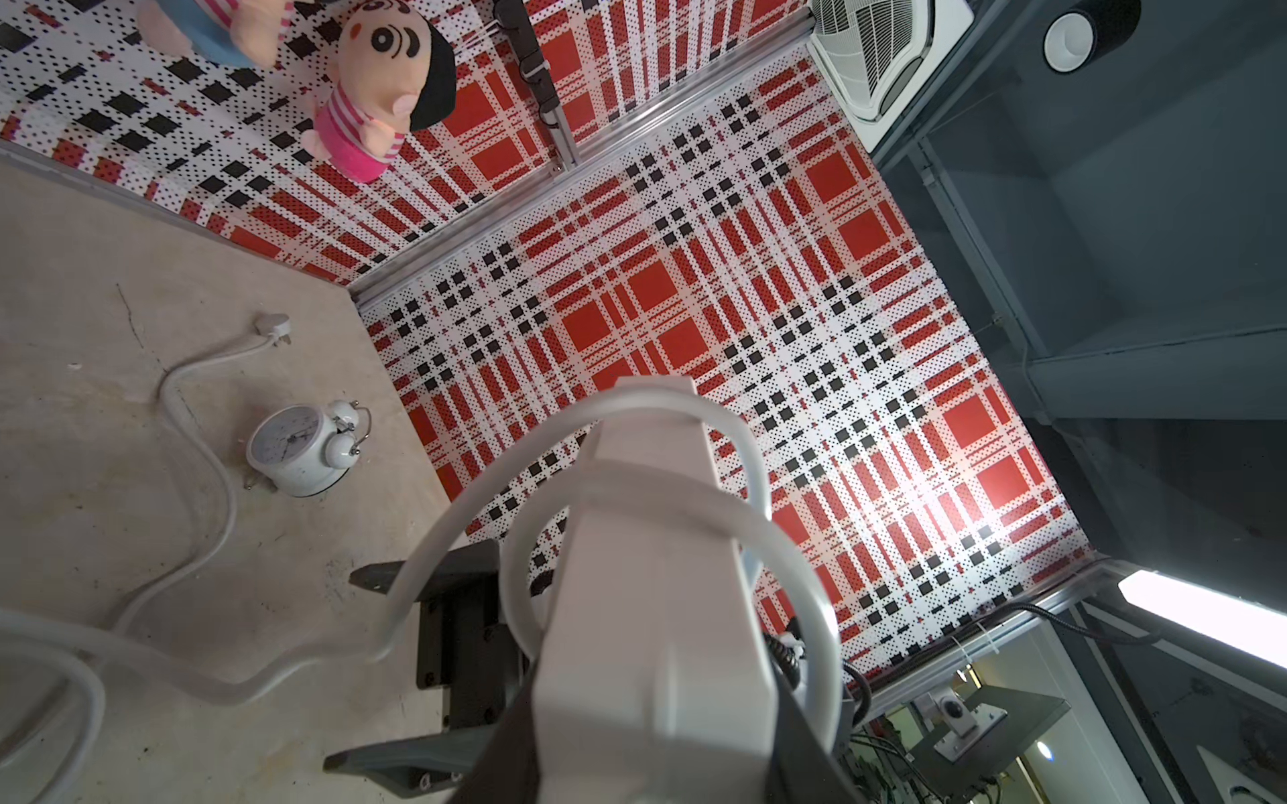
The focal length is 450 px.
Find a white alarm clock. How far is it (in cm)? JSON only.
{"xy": [299, 446], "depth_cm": 44.9}
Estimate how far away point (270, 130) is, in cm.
53.7
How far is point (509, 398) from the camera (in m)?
0.84
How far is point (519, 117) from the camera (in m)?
0.69
